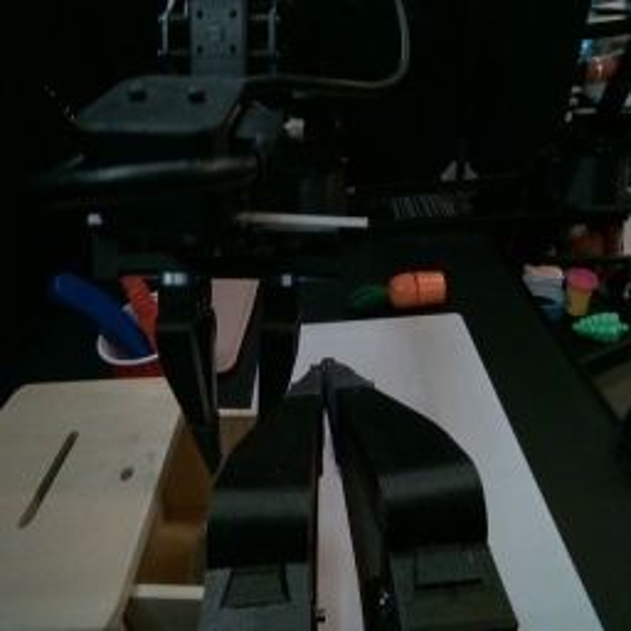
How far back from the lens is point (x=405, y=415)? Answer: 3.8 inches
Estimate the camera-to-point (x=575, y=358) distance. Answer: 16.3 inches
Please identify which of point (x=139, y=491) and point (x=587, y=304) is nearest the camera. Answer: point (x=139, y=491)
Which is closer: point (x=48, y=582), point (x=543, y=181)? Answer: point (x=48, y=582)
